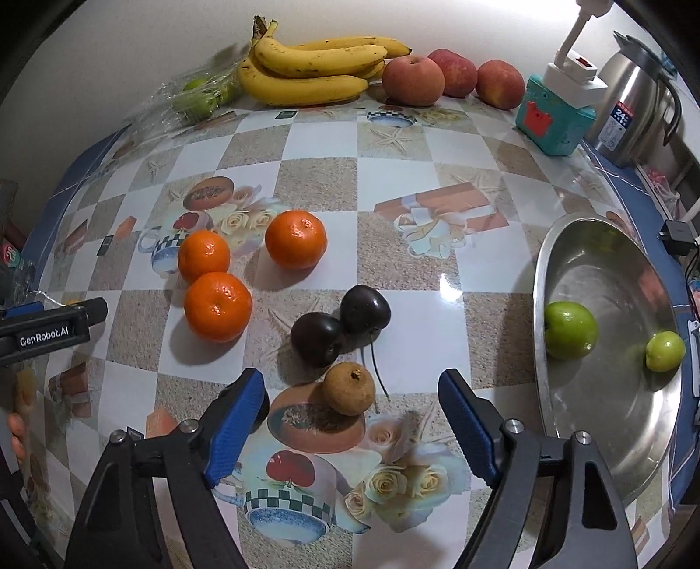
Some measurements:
Which is closer: pixel <499, 253>, pixel <401, 378>? pixel <401, 378>
Which is closer: pixel <411, 499>, pixel <211, 408>? pixel <211, 408>
Which is closer: pixel <480, 89>, pixel <166, 392>? pixel <166, 392>
distance camera pixel <388, 267> 0.167 metres
Pixel <388, 267> to pixel <480, 89>, how far? 0.327 metres
